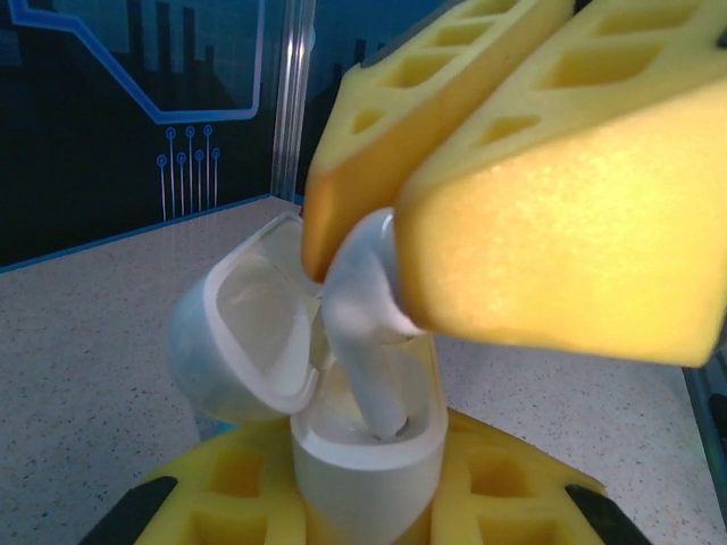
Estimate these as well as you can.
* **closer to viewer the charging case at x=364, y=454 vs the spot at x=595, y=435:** The charging case at x=364, y=454.
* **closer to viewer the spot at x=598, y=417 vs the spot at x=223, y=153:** The spot at x=598, y=417.
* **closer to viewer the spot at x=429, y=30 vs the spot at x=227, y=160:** The spot at x=429, y=30.
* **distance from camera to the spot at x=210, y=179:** 76.0 cm.
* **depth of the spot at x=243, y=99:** 76.3 cm.
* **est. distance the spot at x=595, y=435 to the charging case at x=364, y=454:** 42.9 cm.
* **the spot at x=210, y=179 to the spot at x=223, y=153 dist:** 5.0 cm.
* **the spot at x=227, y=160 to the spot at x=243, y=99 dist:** 10.9 cm.
